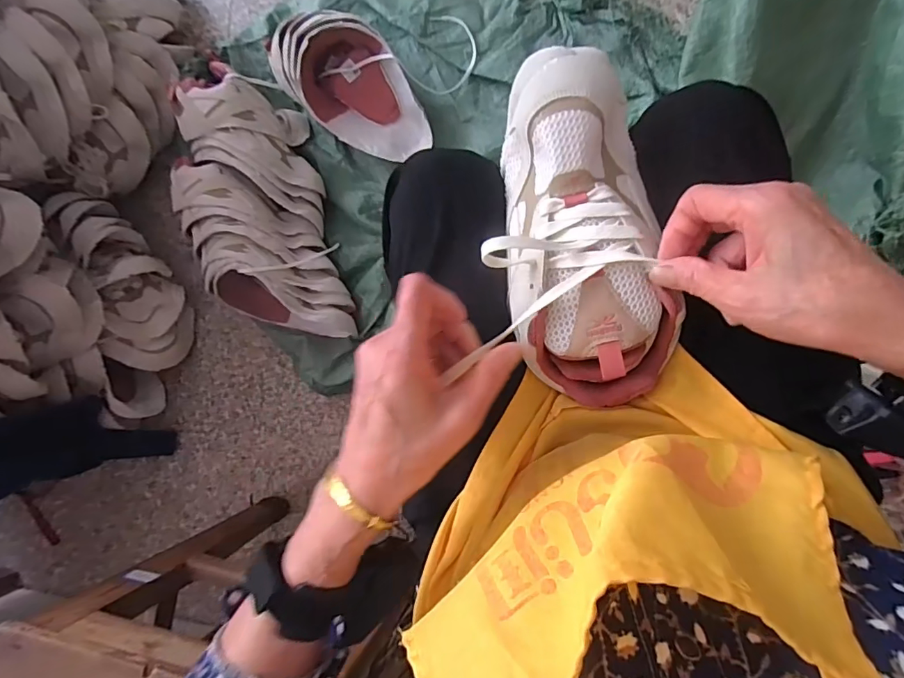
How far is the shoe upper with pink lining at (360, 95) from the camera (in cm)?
80.5
